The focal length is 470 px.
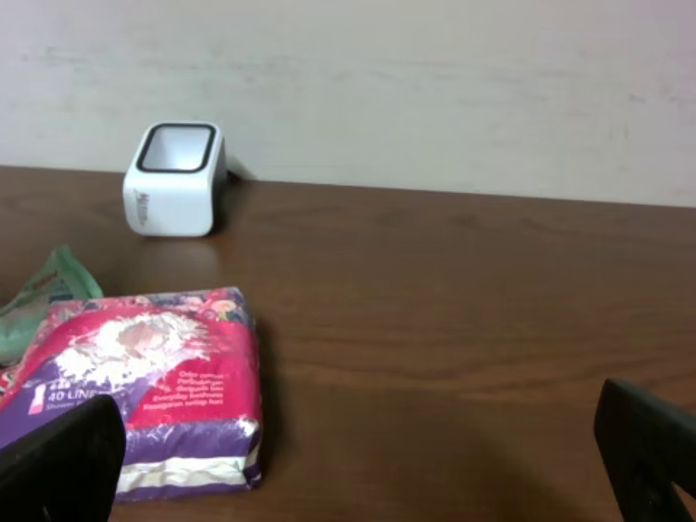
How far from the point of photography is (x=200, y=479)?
0.234 meters

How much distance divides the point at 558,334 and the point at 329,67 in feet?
1.244

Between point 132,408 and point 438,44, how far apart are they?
1.559 ft

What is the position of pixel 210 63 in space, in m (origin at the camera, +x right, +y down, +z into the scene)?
(-0.161, -0.234, 0.552)

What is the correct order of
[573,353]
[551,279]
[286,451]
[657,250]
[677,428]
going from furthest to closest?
[657,250]
[551,279]
[573,353]
[286,451]
[677,428]

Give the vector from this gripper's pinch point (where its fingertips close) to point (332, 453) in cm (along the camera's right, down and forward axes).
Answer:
(-0.9, 7.8, 18.1)

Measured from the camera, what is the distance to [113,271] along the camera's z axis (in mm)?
429

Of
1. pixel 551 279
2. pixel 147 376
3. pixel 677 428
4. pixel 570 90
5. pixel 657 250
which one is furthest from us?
pixel 570 90

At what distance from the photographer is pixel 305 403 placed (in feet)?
1.002

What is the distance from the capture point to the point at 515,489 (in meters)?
0.259

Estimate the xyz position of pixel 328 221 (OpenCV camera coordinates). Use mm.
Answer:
(-22, -45, 527)

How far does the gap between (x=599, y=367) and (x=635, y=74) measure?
361 mm

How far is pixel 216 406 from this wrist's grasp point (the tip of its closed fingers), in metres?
0.154

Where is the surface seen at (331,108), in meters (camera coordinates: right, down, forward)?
(-0.020, -0.184, 0.566)

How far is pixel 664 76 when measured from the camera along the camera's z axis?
0.516 metres

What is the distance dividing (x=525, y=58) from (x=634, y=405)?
20.64 inches

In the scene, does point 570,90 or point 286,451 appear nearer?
point 286,451

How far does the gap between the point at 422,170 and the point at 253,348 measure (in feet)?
1.274

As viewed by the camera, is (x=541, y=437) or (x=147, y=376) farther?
(x=541, y=437)

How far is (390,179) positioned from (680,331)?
1.154 ft

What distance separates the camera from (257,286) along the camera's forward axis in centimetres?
41.6

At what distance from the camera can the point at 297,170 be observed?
61.0cm

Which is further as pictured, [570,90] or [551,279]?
[570,90]

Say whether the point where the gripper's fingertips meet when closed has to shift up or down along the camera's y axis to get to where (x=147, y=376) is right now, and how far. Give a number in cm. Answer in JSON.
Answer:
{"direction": "down", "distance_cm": 2.4}

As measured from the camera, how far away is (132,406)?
22.6 centimetres

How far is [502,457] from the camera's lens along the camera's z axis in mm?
276

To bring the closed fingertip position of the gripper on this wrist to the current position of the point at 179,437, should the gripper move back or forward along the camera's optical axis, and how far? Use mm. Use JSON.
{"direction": "forward", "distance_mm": 126}
